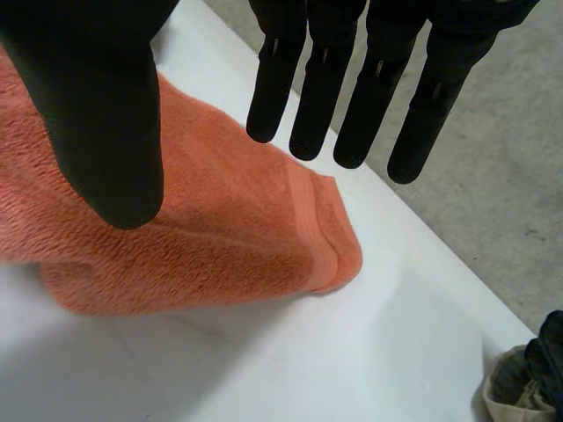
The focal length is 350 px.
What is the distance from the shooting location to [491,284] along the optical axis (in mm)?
569

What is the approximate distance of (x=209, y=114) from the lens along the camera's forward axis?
33.8 centimetres

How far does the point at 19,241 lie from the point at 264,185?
0.213 metres

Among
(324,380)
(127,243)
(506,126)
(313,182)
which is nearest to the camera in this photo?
(127,243)

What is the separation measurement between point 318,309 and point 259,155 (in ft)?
0.544

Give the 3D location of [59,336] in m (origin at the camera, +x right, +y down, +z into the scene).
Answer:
(-0.092, 0.054, 0.144)

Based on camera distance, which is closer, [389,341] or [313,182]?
[389,341]

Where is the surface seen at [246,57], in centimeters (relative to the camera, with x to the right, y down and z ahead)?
(-6.0, -28.4, 65.1)

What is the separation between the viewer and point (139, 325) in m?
0.167

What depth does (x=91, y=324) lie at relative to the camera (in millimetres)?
154

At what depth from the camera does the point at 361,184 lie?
1.787 feet

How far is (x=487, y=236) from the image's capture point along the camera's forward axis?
21.98 inches

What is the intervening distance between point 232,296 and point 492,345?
0.366 m

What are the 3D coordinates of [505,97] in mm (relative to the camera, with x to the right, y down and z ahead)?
(337, -165, 510)

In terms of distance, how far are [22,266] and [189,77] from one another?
349mm

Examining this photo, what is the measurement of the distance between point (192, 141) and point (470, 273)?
0.496 meters

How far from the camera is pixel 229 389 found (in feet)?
0.568

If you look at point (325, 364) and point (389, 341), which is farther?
point (389, 341)

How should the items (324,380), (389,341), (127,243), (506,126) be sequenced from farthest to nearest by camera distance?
(506,126) > (389,341) > (324,380) > (127,243)

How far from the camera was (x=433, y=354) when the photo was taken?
0.309 metres

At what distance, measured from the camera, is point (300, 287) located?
22.8 cm

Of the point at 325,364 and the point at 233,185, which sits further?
the point at 233,185

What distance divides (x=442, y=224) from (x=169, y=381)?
0.546m
